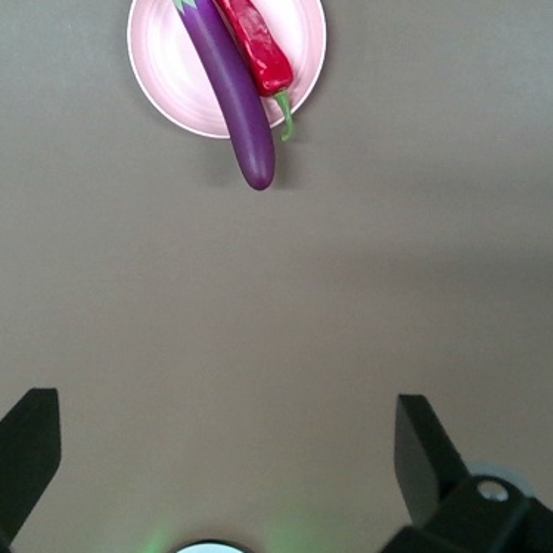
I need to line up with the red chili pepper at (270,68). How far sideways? right by 0.6 in
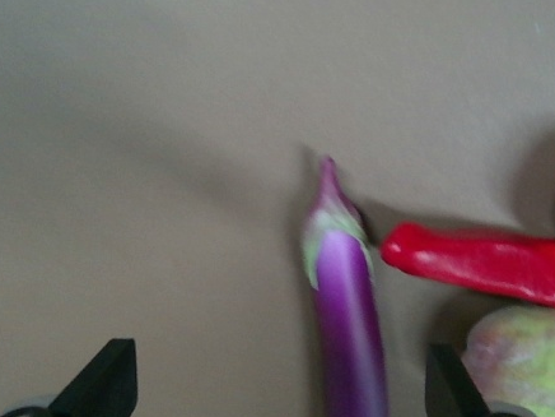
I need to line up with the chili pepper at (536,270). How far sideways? right by 5.2 in
